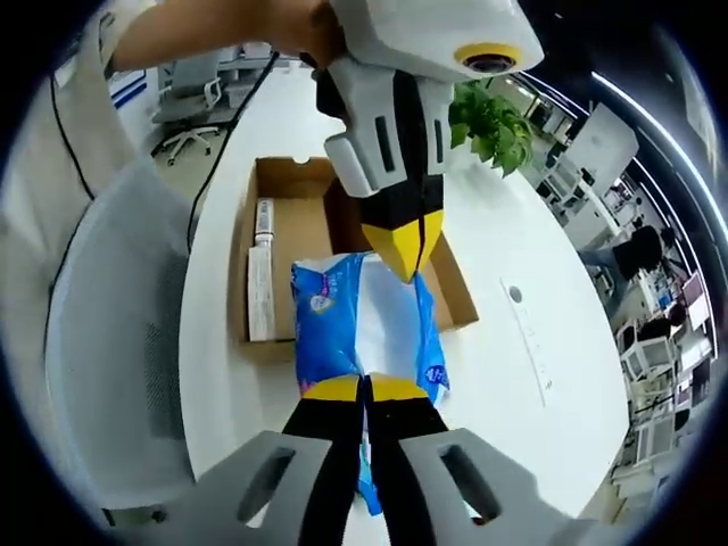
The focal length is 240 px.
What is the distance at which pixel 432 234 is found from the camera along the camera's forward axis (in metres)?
0.141

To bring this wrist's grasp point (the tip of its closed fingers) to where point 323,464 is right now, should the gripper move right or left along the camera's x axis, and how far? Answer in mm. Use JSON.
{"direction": "left", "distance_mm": 22}

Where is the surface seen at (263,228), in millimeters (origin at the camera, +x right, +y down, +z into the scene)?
(-148, -60, 325)

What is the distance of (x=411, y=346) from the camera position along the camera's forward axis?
140mm

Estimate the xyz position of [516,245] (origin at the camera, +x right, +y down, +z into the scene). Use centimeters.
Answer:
(40.3, -6.3, 54.1)

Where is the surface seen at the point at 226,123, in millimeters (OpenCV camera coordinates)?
(-1289, -1362, 1661)

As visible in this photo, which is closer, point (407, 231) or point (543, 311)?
point (407, 231)

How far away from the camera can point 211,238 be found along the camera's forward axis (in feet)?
1.068

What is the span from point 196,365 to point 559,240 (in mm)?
1051

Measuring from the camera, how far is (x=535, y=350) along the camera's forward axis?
0.369 meters

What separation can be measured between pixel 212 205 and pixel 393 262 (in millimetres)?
385

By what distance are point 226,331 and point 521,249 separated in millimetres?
665

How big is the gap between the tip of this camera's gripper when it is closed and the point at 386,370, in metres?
0.005

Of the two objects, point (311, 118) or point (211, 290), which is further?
point (311, 118)

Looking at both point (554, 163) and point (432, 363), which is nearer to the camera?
point (432, 363)

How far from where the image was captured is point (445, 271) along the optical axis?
1.218 ft

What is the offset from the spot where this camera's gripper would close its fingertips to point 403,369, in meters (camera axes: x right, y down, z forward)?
(0.012, 0.005, 0.006)

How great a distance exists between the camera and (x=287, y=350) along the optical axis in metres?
0.222

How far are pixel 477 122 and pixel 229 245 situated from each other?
632 mm

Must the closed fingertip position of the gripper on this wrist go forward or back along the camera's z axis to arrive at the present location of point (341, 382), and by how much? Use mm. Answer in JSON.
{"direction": "back", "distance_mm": 31}

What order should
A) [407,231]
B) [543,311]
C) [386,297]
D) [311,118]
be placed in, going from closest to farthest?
[407,231]
[386,297]
[543,311]
[311,118]

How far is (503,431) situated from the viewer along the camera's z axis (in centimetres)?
26.7

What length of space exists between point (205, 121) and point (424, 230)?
8.047 feet

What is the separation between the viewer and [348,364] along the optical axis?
0.400 ft

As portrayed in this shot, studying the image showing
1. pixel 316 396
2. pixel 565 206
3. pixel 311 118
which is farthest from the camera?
pixel 565 206

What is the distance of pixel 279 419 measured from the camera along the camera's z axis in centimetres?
22.4

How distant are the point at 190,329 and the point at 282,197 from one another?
10.70 inches
